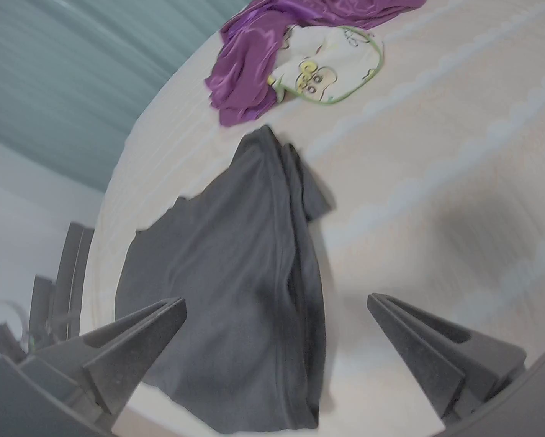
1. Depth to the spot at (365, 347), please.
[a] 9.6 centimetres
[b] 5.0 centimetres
[a]
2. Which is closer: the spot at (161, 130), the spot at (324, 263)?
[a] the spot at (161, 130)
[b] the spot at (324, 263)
[b]
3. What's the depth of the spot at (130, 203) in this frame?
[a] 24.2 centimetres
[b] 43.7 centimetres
[b]
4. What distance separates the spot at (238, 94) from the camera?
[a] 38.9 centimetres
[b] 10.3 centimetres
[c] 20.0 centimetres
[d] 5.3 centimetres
[c]
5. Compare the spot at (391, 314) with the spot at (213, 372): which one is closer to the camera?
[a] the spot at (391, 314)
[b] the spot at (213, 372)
[a]
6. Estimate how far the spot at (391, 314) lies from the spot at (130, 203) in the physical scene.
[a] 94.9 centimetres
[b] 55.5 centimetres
[b]
